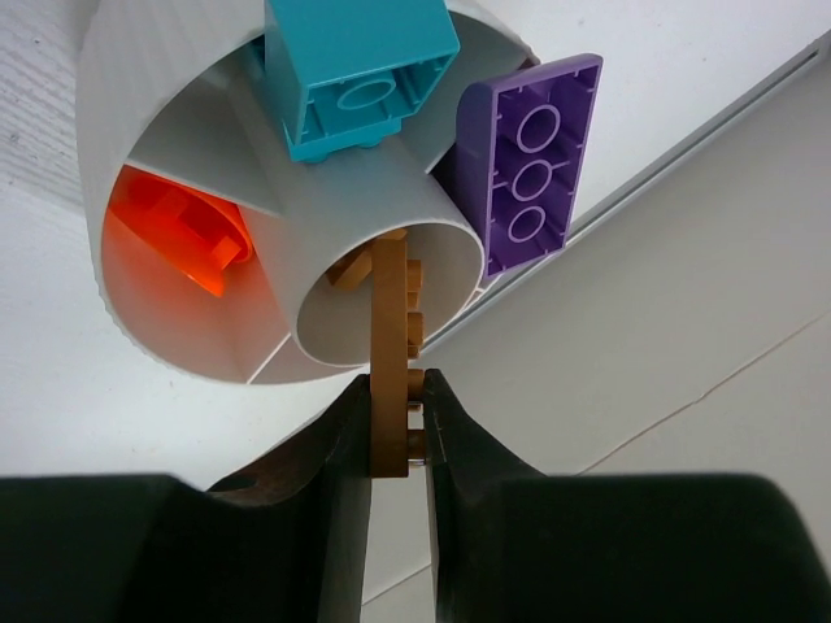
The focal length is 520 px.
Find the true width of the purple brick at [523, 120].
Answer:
about 3.9 cm
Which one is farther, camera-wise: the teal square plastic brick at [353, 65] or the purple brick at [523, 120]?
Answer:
the purple brick
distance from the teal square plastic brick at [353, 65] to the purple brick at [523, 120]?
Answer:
about 5.6 cm
